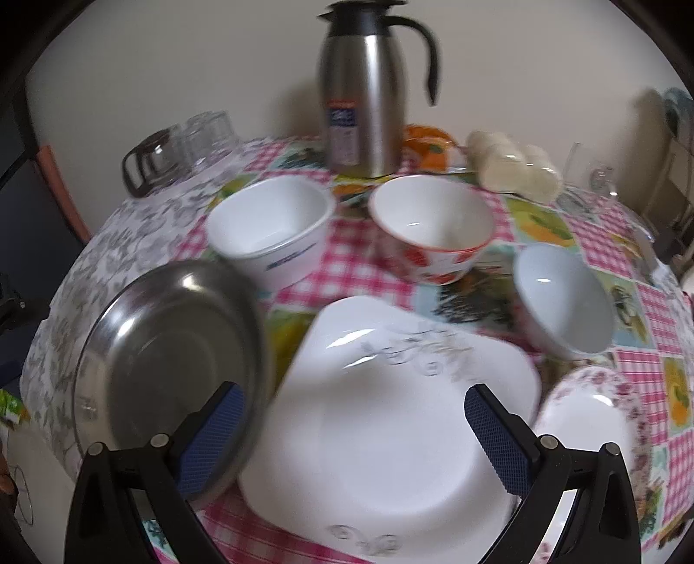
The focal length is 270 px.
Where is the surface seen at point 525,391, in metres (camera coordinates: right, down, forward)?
(0.120, 0.059, 0.150)

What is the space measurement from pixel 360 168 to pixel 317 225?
0.199 meters

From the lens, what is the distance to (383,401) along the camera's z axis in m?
0.175

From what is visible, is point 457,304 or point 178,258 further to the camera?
point 178,258

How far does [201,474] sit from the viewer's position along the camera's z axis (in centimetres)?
6.3

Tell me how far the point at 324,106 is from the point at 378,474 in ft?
1.310

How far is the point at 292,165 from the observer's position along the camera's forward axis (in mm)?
386

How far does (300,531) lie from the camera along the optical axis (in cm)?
10.9

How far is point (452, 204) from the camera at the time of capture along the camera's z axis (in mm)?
245

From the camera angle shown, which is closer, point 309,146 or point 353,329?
point 353,329

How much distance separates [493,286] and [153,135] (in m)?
0.640

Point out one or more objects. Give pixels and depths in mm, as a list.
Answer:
- red-flowered bowl (433,226): 271 mm
- plain white bowl (564,295): 199 mm
- white square plate (382,416): 169 mm
- orange dish (427,143): 334 mm
- steel thermos jug (364,95): 253 mm

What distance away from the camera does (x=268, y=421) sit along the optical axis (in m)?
0.145

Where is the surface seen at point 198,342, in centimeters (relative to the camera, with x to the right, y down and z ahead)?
(-13.9, 3.3, 21.0)

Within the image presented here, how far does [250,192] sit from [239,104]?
41.7 centimetres

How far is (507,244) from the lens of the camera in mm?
266

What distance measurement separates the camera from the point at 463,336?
18.0 centimetres

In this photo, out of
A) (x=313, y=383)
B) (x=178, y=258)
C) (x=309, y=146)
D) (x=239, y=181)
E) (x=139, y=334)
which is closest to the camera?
(x=313, y=383)
